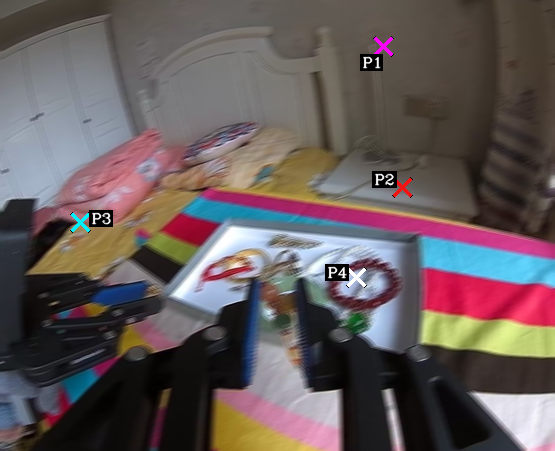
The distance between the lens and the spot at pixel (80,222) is 105.4 centimeters.
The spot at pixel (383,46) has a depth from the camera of 74.5 centimeters.
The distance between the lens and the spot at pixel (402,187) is 72.5 centimeters.
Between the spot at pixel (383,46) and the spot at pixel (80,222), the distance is 166.2 centimeters.
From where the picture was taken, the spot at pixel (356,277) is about 29.2 centimeters away.
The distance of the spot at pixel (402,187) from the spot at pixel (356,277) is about 55.7 centimeters.
